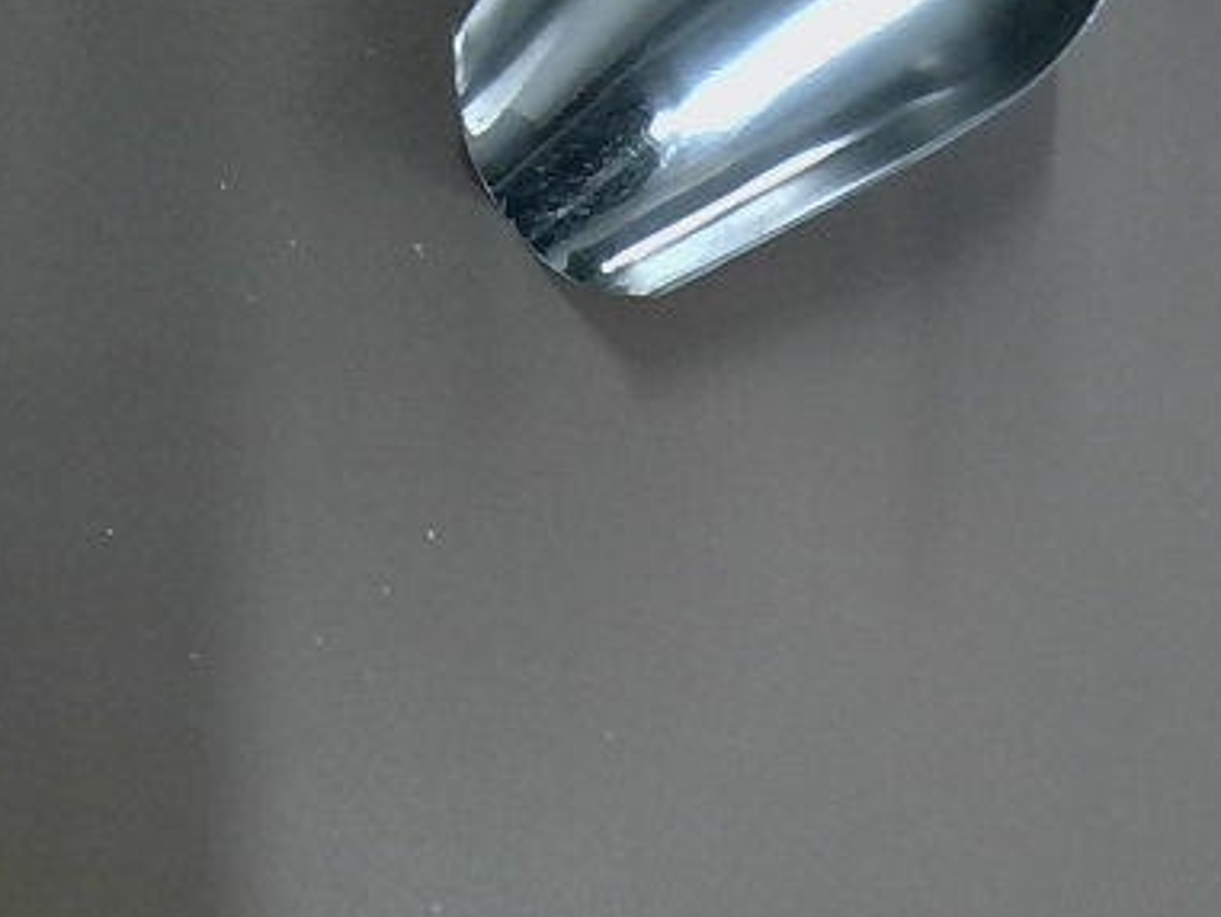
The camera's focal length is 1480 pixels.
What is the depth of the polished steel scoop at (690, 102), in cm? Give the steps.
Physical span ~ 11.7 cm
Edges: (453, 102), (1014, 102)
Span in the image = 1014 - 453 = 561 px
Depth = focal length * physical span / span in the image = 1480 * 11.7 / 561 = 30.9 cm
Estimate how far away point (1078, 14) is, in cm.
30.0
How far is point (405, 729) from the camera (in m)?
0.341
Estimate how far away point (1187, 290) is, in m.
0.345
